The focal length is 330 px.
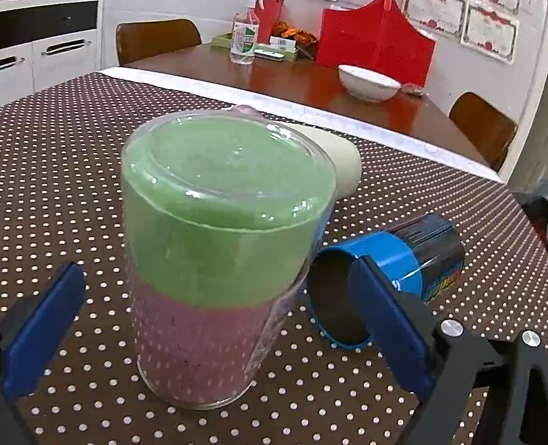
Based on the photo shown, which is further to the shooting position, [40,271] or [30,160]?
[30,160]

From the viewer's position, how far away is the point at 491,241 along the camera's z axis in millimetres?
345

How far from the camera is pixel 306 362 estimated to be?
0.193 meters

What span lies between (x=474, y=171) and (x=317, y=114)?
31.5 centimetres

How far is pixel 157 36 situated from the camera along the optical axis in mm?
851

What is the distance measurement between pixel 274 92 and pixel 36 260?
21.70 inches

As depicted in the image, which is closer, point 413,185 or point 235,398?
point 235,398

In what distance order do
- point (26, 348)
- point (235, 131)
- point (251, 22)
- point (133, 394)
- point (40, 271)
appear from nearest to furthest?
point (26, 348)
point (235, 131)
point (133, 394)
point (40, 271)
point (251, 22)

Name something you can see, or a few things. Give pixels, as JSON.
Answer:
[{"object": "clear plastic cup", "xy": [220, 261]}, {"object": "blue can", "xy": [391, 271]}]

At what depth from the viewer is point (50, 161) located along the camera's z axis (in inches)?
11.17

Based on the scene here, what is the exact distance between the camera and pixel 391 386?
0.186 m

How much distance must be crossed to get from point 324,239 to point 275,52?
90.1 cm

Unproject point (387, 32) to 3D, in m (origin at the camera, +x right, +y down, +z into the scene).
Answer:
(0.413, -0.614, 0.937)

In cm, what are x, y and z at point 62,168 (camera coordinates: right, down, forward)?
(-21.2, -4.9, 27.9)

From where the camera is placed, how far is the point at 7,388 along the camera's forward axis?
0.168 feet

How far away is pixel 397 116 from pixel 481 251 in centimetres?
46.6

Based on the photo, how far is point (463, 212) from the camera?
0.387m

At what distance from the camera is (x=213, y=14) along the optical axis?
1.178 m
